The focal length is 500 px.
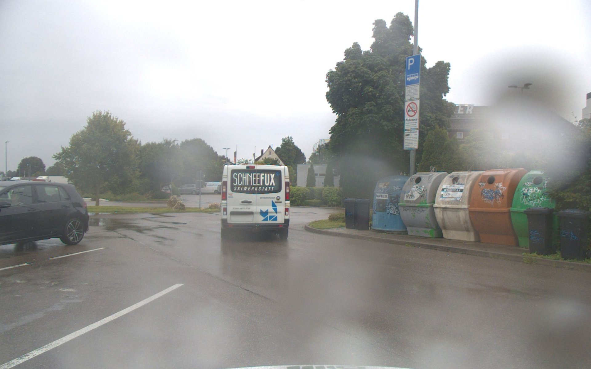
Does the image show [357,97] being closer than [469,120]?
Yes

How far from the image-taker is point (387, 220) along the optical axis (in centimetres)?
1439

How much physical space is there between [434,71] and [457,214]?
27.3 ft

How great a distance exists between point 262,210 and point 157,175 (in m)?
44.5

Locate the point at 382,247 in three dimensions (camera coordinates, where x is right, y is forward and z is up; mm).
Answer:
(1979, 12047, -1528)

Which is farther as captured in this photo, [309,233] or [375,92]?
[375,92]

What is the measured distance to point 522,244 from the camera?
11301mm

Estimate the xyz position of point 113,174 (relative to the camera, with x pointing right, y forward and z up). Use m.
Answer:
(-11.43, 30.44, 0.40)

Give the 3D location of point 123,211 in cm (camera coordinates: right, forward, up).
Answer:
(-904, 2538, -145)

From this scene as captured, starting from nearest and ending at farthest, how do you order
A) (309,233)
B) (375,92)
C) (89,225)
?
(89,225) < (309,233) < (375,92)

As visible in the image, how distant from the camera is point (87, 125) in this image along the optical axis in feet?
97.3

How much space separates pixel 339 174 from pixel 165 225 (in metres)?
32.1

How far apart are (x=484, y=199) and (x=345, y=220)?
672cm

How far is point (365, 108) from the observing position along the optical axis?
18149mm

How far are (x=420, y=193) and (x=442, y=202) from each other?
747 mm

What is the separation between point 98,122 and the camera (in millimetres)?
29702

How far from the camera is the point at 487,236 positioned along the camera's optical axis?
1197cm

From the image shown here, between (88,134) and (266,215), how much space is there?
22.0 m

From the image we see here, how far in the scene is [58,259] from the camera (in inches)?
388

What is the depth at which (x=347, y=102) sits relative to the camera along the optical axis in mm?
18197

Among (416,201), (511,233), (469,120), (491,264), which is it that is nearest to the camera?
(491,264)

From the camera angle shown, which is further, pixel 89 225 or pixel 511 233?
pixel 89 225

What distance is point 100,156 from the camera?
28.7m
